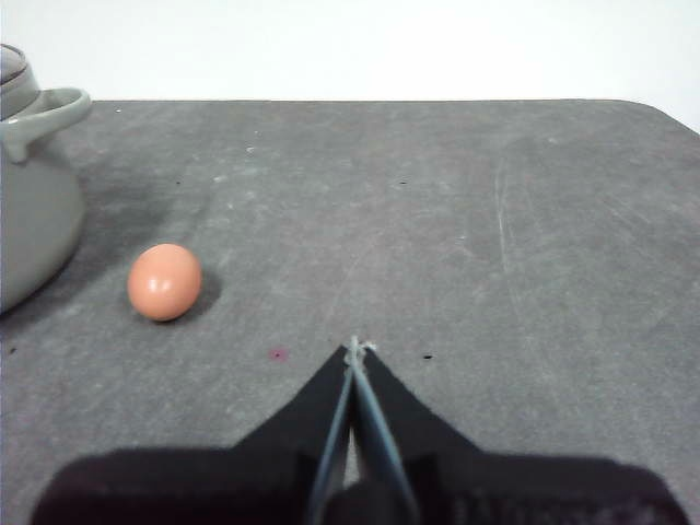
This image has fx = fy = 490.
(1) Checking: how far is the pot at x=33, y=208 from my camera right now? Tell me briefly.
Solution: Measured from the camera, the pot at x=33, y=208 is 11.9 in away.
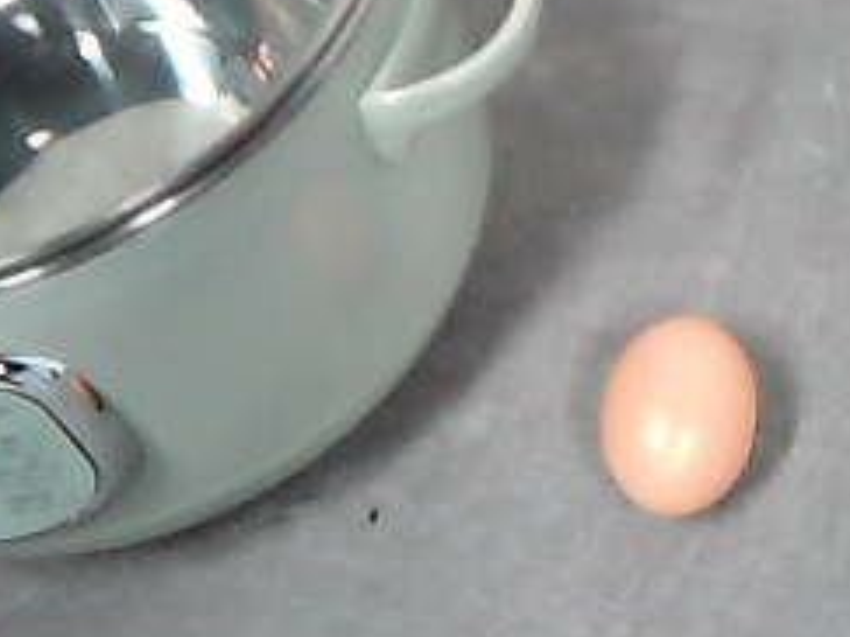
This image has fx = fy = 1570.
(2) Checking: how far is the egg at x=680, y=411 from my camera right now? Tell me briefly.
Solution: Measured from the camera, the egg at x=680, y=411 is 16.5 in away.
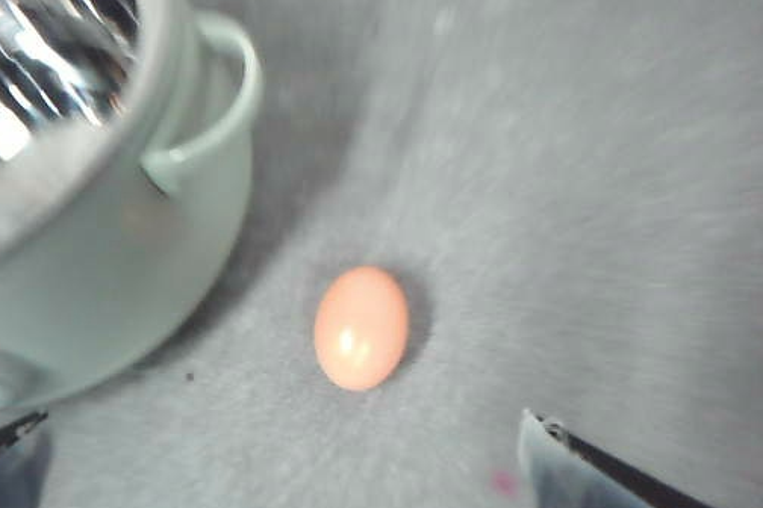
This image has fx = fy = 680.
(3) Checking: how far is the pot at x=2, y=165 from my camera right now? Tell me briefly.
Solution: Measured from the camera, the pot at x=2, y=165 is 15.7 in away.
